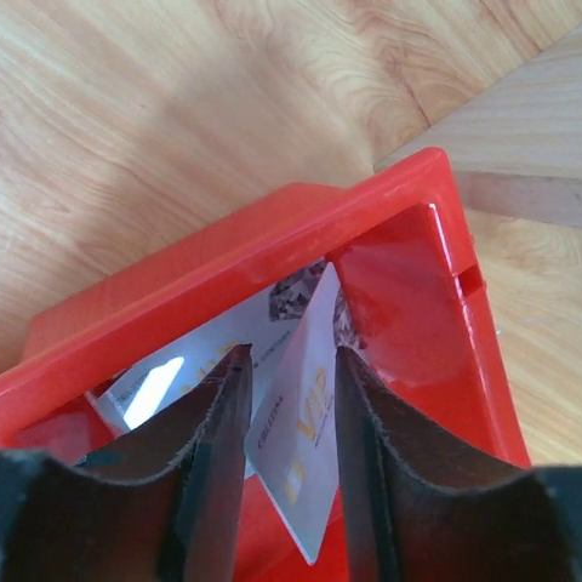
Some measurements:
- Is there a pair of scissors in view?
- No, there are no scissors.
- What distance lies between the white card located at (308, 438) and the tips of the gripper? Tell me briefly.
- The gap is 0.025m.
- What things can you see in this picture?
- A red plastic bin, shiny silvery-white cards, a pair of dark gripper fingers, a pale wooden piece and a wood-grain surface.
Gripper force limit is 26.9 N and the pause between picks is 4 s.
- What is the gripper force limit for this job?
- 26.9 N
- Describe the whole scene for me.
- A dark two-fingered gripper is reaching into a red plastic container, with a pale card printed with gold lettering between its fingers. Another shiny card lies behind it in the container. The container sits on a light wood-grain surface, with a pale wooden piece at the upper right.
